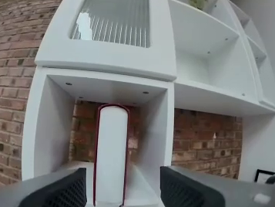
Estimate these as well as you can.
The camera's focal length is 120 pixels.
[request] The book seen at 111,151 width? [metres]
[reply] 0.047 m
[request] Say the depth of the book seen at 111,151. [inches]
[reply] 6.9 in
